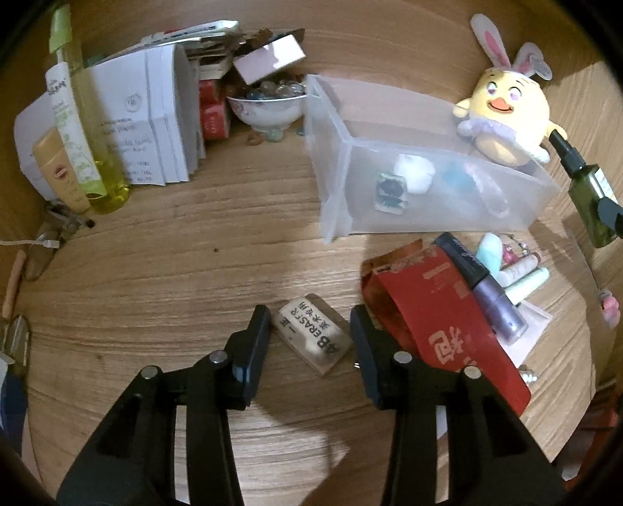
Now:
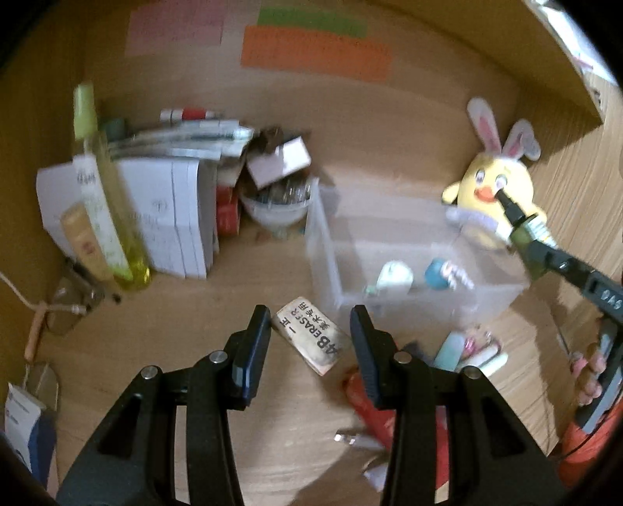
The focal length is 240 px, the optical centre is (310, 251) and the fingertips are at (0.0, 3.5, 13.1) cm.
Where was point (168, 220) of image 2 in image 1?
[141, 115]
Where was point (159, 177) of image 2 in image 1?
[133, 68]
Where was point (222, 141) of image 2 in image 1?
[204, 31]
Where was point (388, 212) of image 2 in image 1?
[396, 106]
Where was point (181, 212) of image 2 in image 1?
[156, 102]
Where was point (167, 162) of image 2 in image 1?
[140, 51]
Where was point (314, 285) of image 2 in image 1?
[317, 178]
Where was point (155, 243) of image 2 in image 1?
[131, 150]
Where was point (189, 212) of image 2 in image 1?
[164, 97]
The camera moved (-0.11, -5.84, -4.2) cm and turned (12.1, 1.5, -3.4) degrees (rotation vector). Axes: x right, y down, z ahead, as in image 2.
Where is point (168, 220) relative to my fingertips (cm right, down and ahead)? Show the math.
In image 1: (141, 115)
Lens distortion: too large to triangulate
Estimated depth ≈ 19.4 cm
Right of the camera ≈ -13.4 cm
Down from the camera ≈ -2.8 cm
Offset = (right, down, depth) − fingertips = (-13.4, -2.8, 19.4) − (0.0, 3.5, 13.1) = (-13.4, -6.3, 6.3) cm
Between the fingers? no
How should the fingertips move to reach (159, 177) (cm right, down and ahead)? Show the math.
In image 1: (133, 68)
Lens distortion: too large to triangulate
Estimated depth ≈ 16.7 cm
Right of the camera ≈ -12.8 cm
Down from the camera ≈ -6.3 cm
Offset = (right, down, depth) − fingertips = (-12.8, -6.3, 16.7) − (0.0, 3.5, 13.1) = (-12.8, -9.8, 3.6) cm
Between the fingers? no
